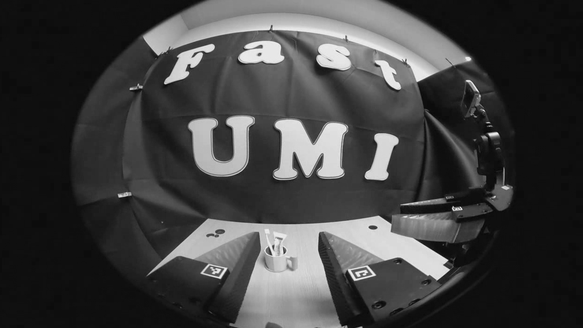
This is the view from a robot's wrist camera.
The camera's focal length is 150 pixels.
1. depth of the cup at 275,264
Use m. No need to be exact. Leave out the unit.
0.40
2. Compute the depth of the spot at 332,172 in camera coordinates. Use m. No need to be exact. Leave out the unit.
0.73
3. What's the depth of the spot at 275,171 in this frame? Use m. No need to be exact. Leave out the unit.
0.71
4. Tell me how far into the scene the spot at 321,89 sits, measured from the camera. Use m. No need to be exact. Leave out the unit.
0.65
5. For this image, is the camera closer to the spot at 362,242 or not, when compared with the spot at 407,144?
Yep.
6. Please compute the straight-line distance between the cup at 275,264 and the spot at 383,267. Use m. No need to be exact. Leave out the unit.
0.47
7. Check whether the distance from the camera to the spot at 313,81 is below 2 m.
Yep.
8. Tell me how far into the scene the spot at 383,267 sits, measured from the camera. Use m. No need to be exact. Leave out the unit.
0.06
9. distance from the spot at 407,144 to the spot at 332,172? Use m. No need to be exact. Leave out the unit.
0.56
